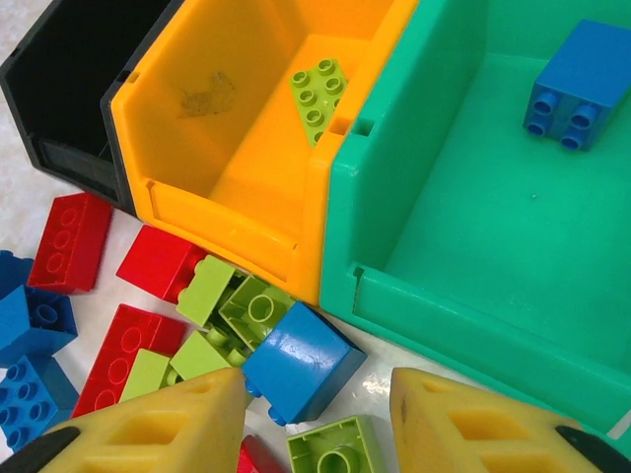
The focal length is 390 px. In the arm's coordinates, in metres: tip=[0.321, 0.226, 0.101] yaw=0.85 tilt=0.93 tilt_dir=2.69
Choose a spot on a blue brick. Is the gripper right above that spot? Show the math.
Blue brick: at (35, 315)
Where the gripper would land: (387, 401)
Error right in the image ≈ -0.198 m
Error up in the image ≈ 0.050 m
Image right, in the arm's axes = (cos(yaw), sin(yaw)) = (cos(0.85), sin(0.85)) = (0.660, 0.751)
Image up, in the arm's axes = (-sin(yaw), cos(yaw)) = (-0.751, 0.660)
Move = error right × image right + error up × image up = -0.198 × (0.660, 0.751) + 0.050 × (-0.751, 0.660) = (-0.168, -0.116) m
New position = tip + move = (0.321, 0.226) + (-0.168, -0.116) = (0.153, 0.110) m
Length of the move = √((-0.168)² + (-0.116)²) = 0.204 m
Lined up (within 0.02 m)? 0.204 ≥ 0.02, so no
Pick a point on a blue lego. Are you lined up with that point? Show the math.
Blue lego: at (306, 360)
Where the gripper would land: (387, 401)
Error right in the image ≈ -0.025 m
Error up in the image ≈ 0.015 m
Image right, in the arm's axes = (cos(yaw), sin(yaw)) = (cos(0.85), sin(0.85)) = (0.660, 0.751)
Image up, in the arm's axes = (-sin(yaw), cos(yaw)) = (-0.751, 0.660)
Move = error right × image right + error up × image up = -0.025 × (0.660, 0.751) + 0.015 × (-0.751, 0.660) = (-0.028, -0.009) m
New position = tip + move = (0.321, 0.226) + (-0.028, -0.009) = (0.293, 0.217) m
Length of the move = √((-0.028)² + (-0.009)²) = 0.029 m
Lined up (within 0.02 m)? 0.029 ≥ 0.02, so no
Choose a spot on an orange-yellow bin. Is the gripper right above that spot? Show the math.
Orange-yellow bin: at (227, 174)
Where the gripper would land: (387, 401)
Error right in the image ≈ -0.087 m
Error up in the image ≈ 0.134 m
Image right, in the arm's axes = (cos(yaw), sin(yaw)) = (cos(0.85), sin(0.85)) = (0.660, 0.751)
Image up, in the arm's axes = (-sin(yaw), cos(yaw)) = (-0.751, 0.660)
Move = error right × image right + error up × image up = -0.087 × (0.660, 0.751) + 0.134 × (-0.751, 0.660) = (-0.158, 0.023) m
New position = tip + move = (0.321, 0.226) + (-0.158, 0.023) = (0.163, 0.249) m
Length of the move = √((-0.158)² + 0.023²) = 0.160 m
Lined up (within 0.02 m)? 0.160 ≥ 0.02, so no
